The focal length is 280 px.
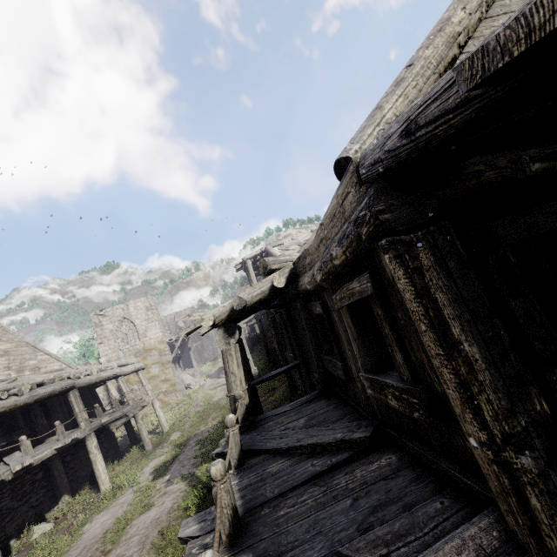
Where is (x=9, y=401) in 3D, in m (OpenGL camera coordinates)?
(-9.61, -4.39, -9.94)

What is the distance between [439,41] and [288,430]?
5946 millimetres

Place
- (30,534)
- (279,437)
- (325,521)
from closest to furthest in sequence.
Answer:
(325,521) → (279,437) → (30,534)

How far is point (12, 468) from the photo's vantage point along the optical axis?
8562 mm

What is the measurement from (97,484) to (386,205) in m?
17.9

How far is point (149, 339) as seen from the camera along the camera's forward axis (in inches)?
1131

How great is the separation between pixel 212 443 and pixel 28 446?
658cm

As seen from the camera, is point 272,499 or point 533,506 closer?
point 533,506

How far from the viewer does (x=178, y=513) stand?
7688mm

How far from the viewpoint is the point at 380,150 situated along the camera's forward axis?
212cm

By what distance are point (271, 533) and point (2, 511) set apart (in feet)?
44.5

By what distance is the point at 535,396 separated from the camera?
1.75 metres

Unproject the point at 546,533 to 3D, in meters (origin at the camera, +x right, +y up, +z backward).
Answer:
(1.53, -1.46, -1.59)

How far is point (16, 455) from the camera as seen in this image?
10305 mm

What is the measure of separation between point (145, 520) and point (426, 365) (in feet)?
31.7

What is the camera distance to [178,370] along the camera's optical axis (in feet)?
105

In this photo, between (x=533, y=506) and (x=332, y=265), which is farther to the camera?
(x=332, y=265)

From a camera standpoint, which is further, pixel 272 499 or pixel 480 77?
pixel 272 499

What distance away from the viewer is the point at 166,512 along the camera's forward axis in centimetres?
788

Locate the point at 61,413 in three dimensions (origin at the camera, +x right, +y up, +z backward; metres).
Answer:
(-11.29, -7.03, -14.48)

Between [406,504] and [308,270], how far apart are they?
12.0ft

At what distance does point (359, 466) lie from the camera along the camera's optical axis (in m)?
3.33

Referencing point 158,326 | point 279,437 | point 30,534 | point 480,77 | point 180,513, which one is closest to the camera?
point 480,77
